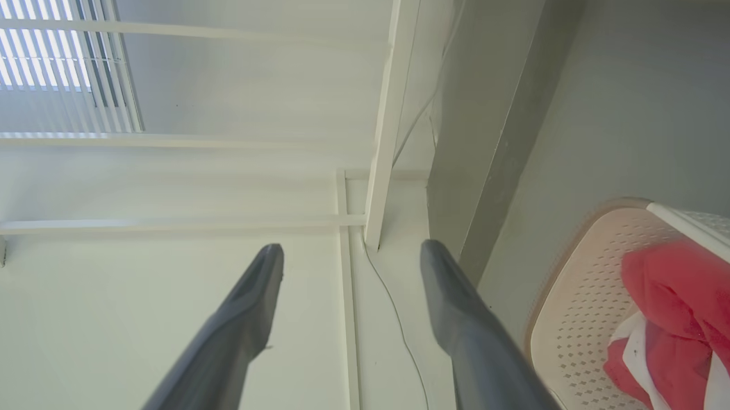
depth order pixel <474, 124> vs pixel <576, 373> - farther	Pixel <474, 124>.
farther object (pixel <511, 36> | pixel <185, 378>)	Pixel <511, 36>.
sensor-to-pixel <173, 203> distance	840 mm.
pixel <474, 124> to pixel <511, 36> dist	186 mm.
pixel <244, 311> vs pixel <431, 127> nearer	Pixel <244, 311>.
pixel <185, 378> / pixel <431, 127> distance	1038 mm.
